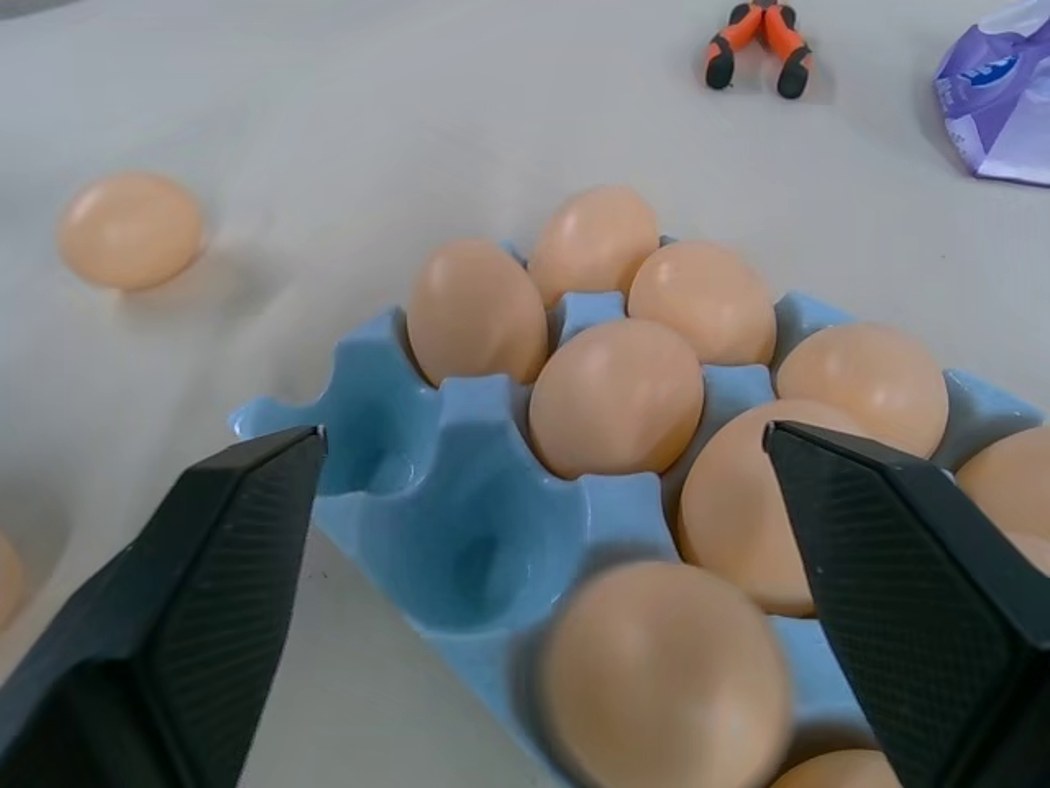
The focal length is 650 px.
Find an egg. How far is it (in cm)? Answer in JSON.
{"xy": [666, 677], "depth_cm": 11.4}
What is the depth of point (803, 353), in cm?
16.4
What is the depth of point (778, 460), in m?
0.10
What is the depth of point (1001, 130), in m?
0.29
